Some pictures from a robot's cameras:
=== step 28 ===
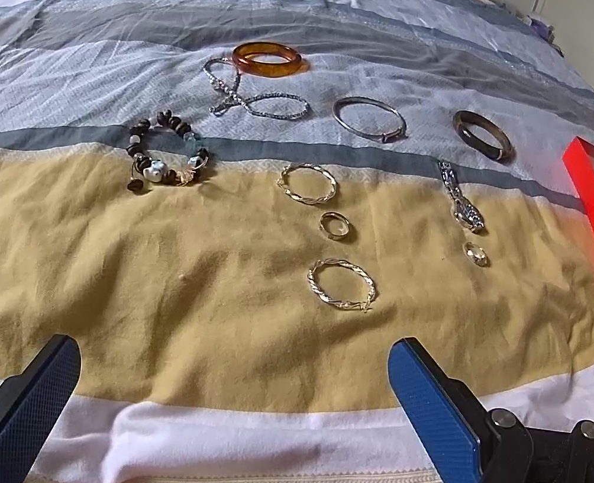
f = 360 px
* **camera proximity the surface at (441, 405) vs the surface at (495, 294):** the surface at (441, 405)
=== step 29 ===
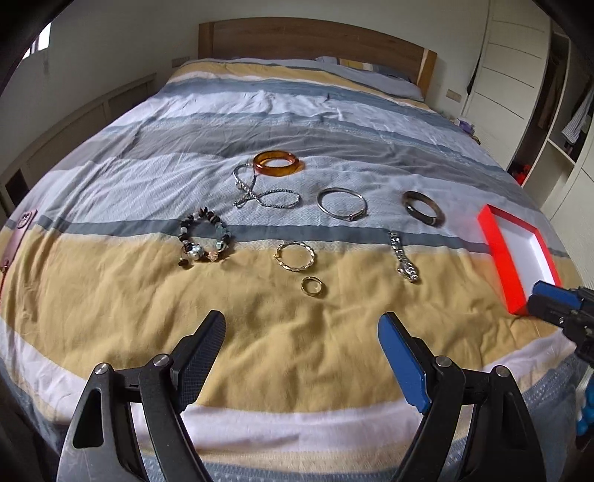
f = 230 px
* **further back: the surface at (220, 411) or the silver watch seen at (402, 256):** the silver watch seen at (402, 256)
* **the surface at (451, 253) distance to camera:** 0.269 metres
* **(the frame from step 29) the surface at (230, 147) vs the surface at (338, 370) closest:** the surface at (338, 370)
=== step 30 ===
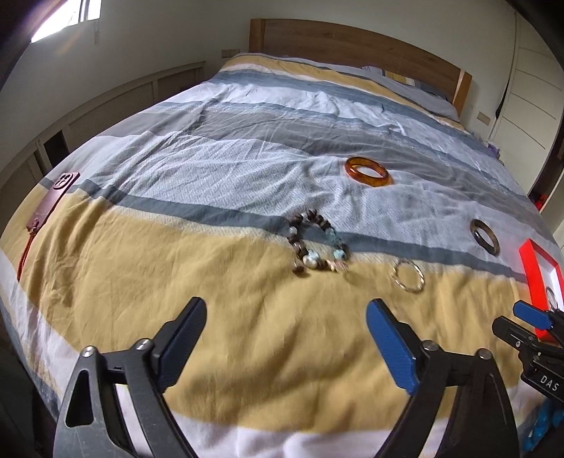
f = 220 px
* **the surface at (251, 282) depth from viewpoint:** 0.179 metres
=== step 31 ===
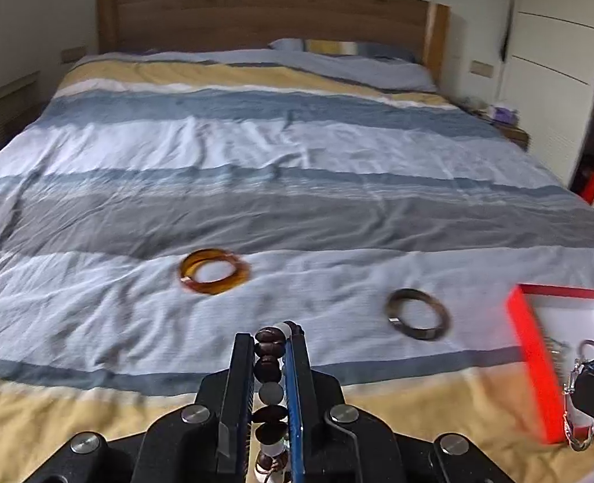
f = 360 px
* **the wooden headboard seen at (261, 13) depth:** 1.508 metres
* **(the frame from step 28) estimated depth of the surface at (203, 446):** 0.138 metres
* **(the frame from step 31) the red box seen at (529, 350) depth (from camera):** 0.336 metres
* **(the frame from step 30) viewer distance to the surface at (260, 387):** 0.127 metres
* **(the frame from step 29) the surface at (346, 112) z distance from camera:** 0.631 metres
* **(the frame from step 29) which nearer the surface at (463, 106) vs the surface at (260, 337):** the surface at (260, 337)
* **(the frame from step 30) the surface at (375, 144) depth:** 0.403 metres
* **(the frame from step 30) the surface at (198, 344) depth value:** 0.141 metres
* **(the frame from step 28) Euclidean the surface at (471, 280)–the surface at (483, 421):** 0.160 metres
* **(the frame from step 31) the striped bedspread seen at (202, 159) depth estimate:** 0.677 metres
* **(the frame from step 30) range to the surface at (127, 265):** 0.175 metres
